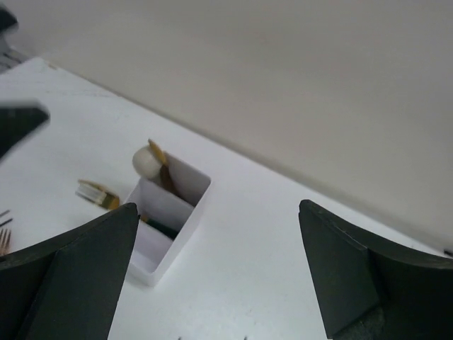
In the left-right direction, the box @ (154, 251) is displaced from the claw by 4.3 inches left.
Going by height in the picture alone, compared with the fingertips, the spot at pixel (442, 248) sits lower.
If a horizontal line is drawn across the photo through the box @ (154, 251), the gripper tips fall above it.
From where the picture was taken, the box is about 17.4 inches away.
